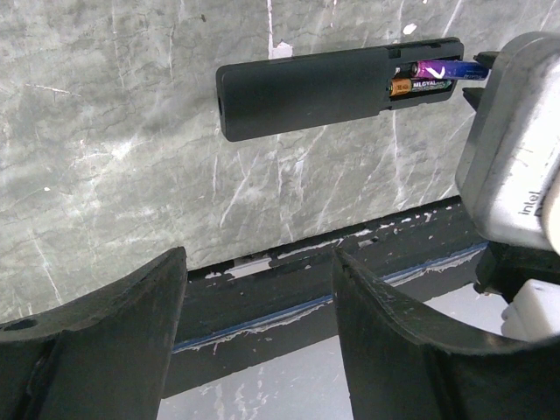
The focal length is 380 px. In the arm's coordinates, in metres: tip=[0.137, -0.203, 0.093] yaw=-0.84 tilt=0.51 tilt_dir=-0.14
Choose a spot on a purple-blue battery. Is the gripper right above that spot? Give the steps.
Purple-blue battery: at (430, 69)
Going straight down, the gripper lands at: (204, 168)
Error right in the picture ≈ 0.132 m
Error up in the picture ≈ 0.048 m
Picture right, in the arm's axes = (cos(yaw), sin(yaw)) = (cos(-0.84), sin(-0.84)) = (0.667, -0.745)
Picture up, in the arm's axes = (-sin(yaw), cos(yaw)) = (0.745, 0.667)
Move = error right × picture right + error up × picture up = 0.132 × (0.667, -0.745) + 0.048 × (0.745, 0.667) = (0.124, -0.066) m
Goal = tip + move = (0.137, -0.203) + (0.124, -0.066) = (0.261, -0.269) m
Distance to move = √(0.124² + (-0.066)²) = 0.140 m
Lined up (within 0.02 m)? 0.140 ≥ 0.02, so no
